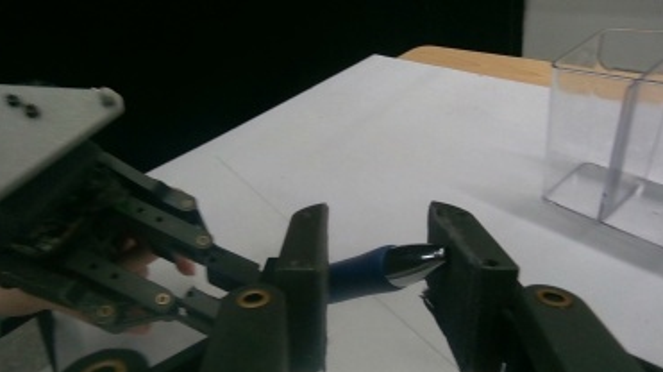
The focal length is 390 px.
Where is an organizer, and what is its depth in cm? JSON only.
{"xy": [635, 127], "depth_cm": 20.1}
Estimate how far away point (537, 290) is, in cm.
7.3
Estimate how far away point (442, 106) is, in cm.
42.7
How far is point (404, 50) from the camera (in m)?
1.509
